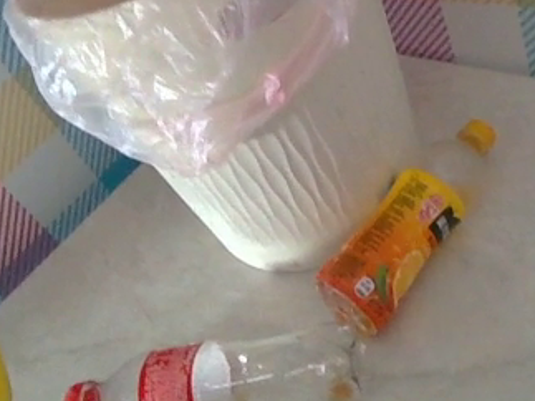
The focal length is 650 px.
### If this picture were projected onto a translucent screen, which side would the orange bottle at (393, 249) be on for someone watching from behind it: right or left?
Left.

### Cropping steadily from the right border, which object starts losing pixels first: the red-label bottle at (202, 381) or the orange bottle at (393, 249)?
The orange bottle.

